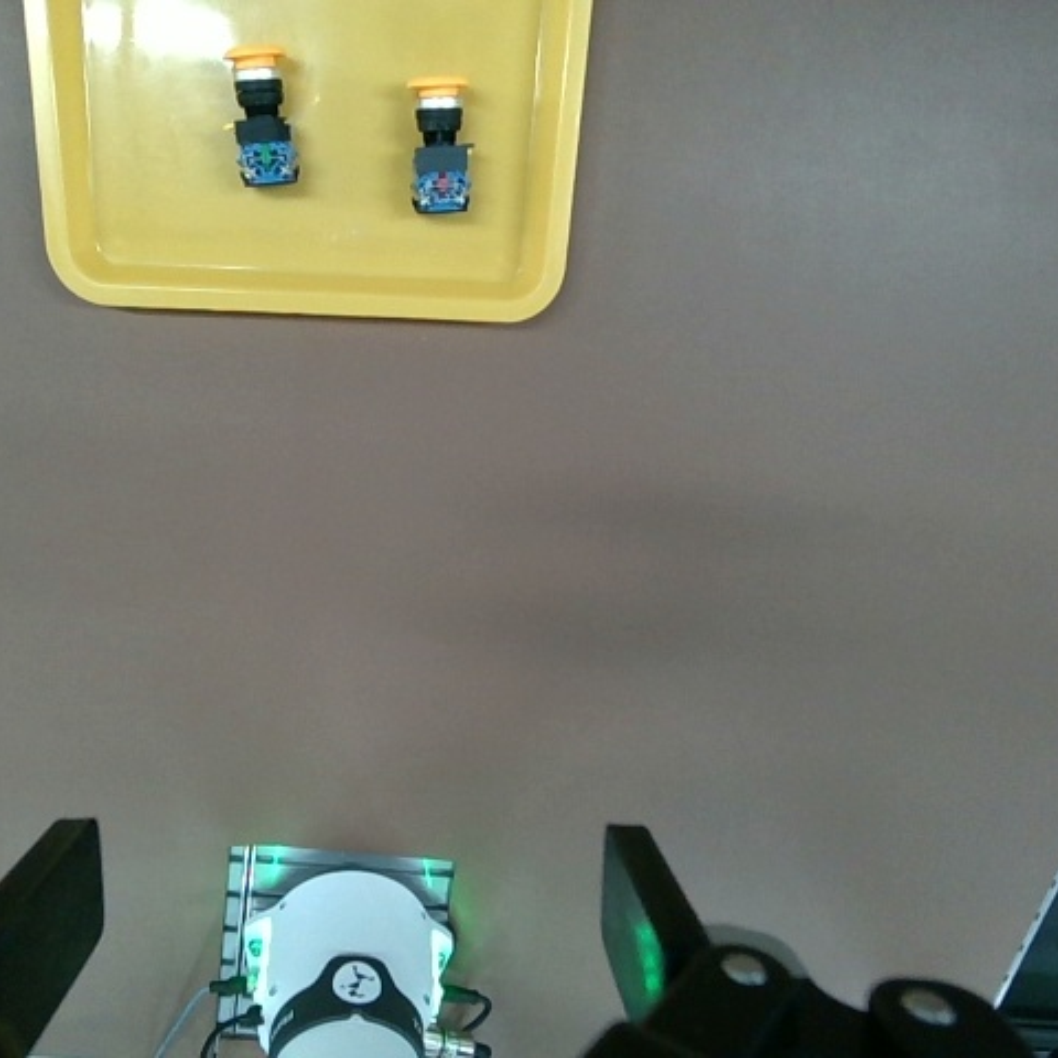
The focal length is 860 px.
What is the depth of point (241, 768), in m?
0.706
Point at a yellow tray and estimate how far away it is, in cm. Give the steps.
Pixel: (155, 225)
Opposite edges: (40, 160), (574, 160)
Size in the image = 574 - 40 = 534 px
True size ≈ 33.5 cm
Depth = focal length * true size / size in the image = 860 * 33.5 / 534 = 54.0 cm
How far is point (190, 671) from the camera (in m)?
0.674
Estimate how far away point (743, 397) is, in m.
0.622
